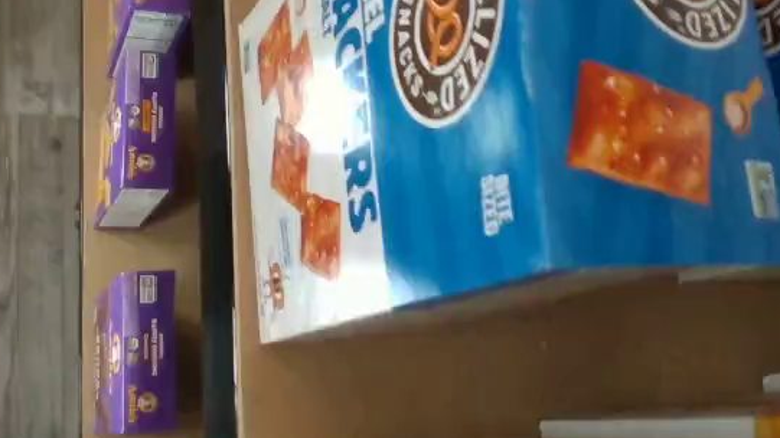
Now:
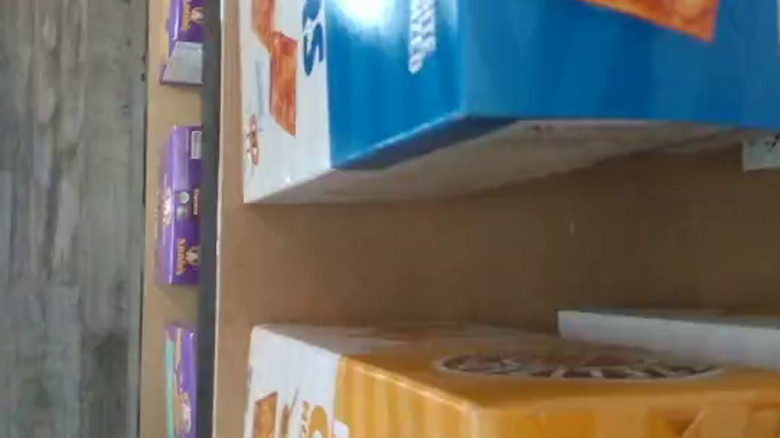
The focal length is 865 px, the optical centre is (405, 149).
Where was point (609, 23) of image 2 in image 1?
[641, 197]
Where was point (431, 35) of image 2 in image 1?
[507, 208]
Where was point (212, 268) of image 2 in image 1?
[229, 408]
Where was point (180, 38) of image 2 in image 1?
[126, 185]
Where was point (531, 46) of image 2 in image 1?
[591, 217]
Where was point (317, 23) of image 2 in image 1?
[367, 190]
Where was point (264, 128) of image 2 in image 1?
[292, 276]
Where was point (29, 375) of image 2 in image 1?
out of view
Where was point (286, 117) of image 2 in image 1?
[325, 266]
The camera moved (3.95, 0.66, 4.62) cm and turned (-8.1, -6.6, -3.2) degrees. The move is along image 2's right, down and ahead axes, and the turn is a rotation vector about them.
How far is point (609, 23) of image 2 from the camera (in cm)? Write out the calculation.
Match in image 1: (641, 197)
Lens distortion: small
Without the rotation = (641, 197) rotated by (8.1, 6.6, 3.2) degrees = (753, 90)
Shift in x = 753 - 609 = 144 px
Pixels from centre = 753 - 405 = 348 px
Depth = (focal length * move right - pixels from centre * move ahead) / shift = (865 * 3.95 - 348 * 4.62) / 144 = (3416.75 - 1607.76) / 144 = 1808.99 / 144 = 12.6 cm
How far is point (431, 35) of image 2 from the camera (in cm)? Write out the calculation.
Match in image 1: (507, 208)
Lens distortion: small
Without the rotation = (507, 208) rotated by (8.1, 6.6, 3.2) degrees = (610, 94)
Shift in x = 610 - 431 = 179 px
Pixels from centre = 610 - 405 = 205 px
Depth = (focal length * move right - pixels from centre * move ahead) / shift = (865 * 3.95 - 205 * 4.62) / 179 = (3416.75 - 947.1) / 179 = 2469.65 / 179 = 13.8 cm
